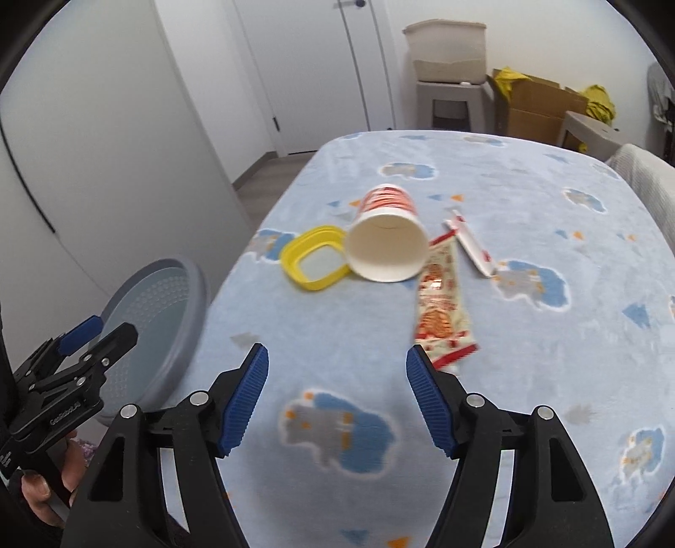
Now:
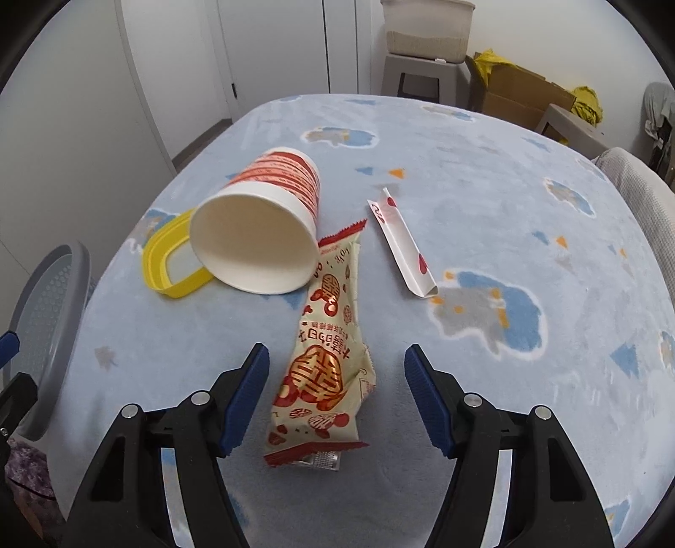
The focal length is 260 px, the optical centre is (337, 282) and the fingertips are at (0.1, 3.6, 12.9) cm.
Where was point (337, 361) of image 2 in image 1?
[447, 316]
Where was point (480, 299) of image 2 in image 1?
[524, 276]
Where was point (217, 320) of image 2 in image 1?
[356, 301]
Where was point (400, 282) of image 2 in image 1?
[473, 268]
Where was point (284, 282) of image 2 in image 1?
[405, 272]
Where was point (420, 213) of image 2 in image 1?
[477, 225]
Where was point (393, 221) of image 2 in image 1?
[463, 232]
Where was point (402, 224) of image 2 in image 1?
[469, 233]
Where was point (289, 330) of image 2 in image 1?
[411, 301]
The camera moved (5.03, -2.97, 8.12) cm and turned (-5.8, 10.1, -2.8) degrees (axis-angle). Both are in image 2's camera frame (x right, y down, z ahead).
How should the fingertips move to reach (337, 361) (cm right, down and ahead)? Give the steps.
Same point in image 1: (447, 316)
Lens distortion: small
With the camera's turn undone = (447, 316) rotated by (5.8, -10.1, 2.8) degrees = (394, 292)
Shift in y = 292 - 361 = -69 px
Pixels from centre = 292 - 282 = 10 px
Depth = (focal length * move down - pixels from centre * move ahead) / shift = (260 * (-2.97) - 10 * 8.12) / (-69) = (-772.2 - 81.2) / (-69) = -853.4 / (-69) = 12.4 cm
Right of the camera = (x - centre x) * depth / focal length = (337 - 337) * 12.4 / 260 = 0.0 cm
Down from the camera = (y - centre y) * depth / focal length = (361 - 282) * 12.4 / 260 = 3.8 cm
From the fingertips = (right, down, depth) - fingertips = (0.0, 3.8, 12.4) - (0.1, 3.6, 12.9) = (-0.1, 0.2, -0.5) cm
Between the fingers? yes
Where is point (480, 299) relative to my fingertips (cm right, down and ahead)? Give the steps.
Same point in image 1: (524, 276)
Lens distortion: noticeable, but triangulation still works here
With the camera's turn undone = (524, 276) rotated by (5.8, -10.1, 2.8) degrees = (463, 259)
Shift in y = 259 - 299 = -40 px
Pixels from centre = 259 - 282 = -23 px
Depth = (focal length * move down - pixels from centre * move ahead) / shift = (260 * (-2.97) - (-23) * 8.12) / (-40) = (-772.2 - (-186.76)) / (-40) = -585.44 / (-40) = 14.6 cm
Right of the camera: about 9.0 cm
Down from the camera: about 1.1 cm
From the fingertips = (right, down, depth) - fingertips = (9.0, 1.1, 14.6) - (0.1, 3.6, 12.9) = (8.9, -2.5, 1.7) cm
Between the fingers? no
